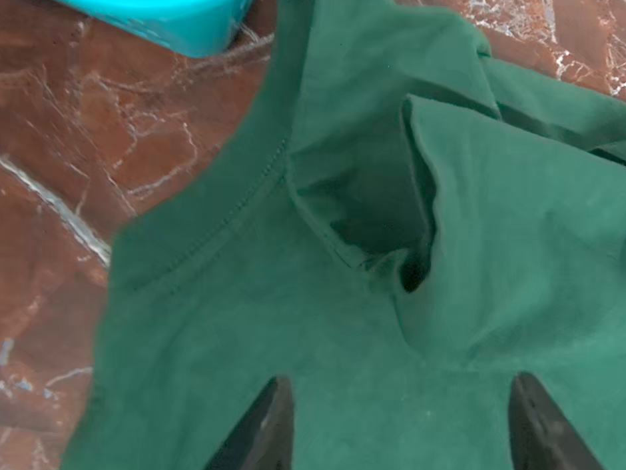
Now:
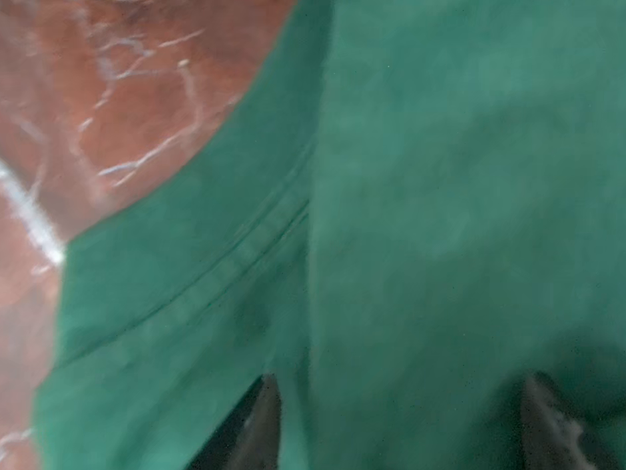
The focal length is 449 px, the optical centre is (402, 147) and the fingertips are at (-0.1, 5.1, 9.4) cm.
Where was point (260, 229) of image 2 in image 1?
[244, 209]
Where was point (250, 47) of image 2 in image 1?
[229, 115]
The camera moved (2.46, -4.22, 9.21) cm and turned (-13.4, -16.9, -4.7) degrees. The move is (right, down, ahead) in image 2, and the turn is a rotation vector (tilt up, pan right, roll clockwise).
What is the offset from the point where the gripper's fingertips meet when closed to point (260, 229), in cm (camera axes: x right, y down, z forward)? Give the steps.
In image 1: (244, 209)
Lens distortion: small
With the camera's turn undone = (244, 209) rotated by (13.4, 16.9, 4.7) degrees = (383, 95)
Disparity in y = 95 − 229 = -134 px
Pixels from centre = 95 − 147 = -52 px
Depth = (focal length × move down − pixels from centre × move ahead) ÷ disparity = (449 × (-4.22) − (-52) × 9.21) ÷ (-134) = (-1894.78 − (-478.92)) ÷ (-134) = -1415.86 ÷ (-134) = 10.6 cm
Right of the camera = (x − centre x) × depth ÷ focal length = (260 − 402) × 10.6 ÷ 449 = -3.4 cm
Down from the camera = (y − centre y) × depth ÷ focal length = (229 − 147) × 10.6 ÷ 449 = 1.9 cm
Offset = (right, down, depth) − fingertips = (-3.4, 1.9, 10.6) − (-0.1, 5.1, 9.4) = (-3.3, -3.2, 1.2) cm
Between the fingers? no
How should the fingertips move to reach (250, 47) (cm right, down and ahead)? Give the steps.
In image 1: (229, 115)
Lens distortion: small
With the camera's turn undone = (229, 115) rotated by (13.4, 16.9, 4.7) degrees = (373, 2)
Disparity in x = 373 − 250 = 123 px
Pixels from centre = 373 − 402 = -29 px
Depth = (focal length × move right − pixels from centre × move ahead) ÷ disparity = (449 × 2.46 − (-29) × 9.21) ÷ 123 = (1104.54 − (-267.09)) ÷ 123 = 1371.63 ÷ 123 = 11.2 cm
Right of the camera ≈ -3.7 cm
Down from the camera ≈ -2.3 cm
Offset = (right, down, depth) − fingertips = (-3.7, -2.3, 11.2) − (-0.1, 5.1, 9.4) = (-3.6, -7.4, 1.8) cm
Between the fingers? no
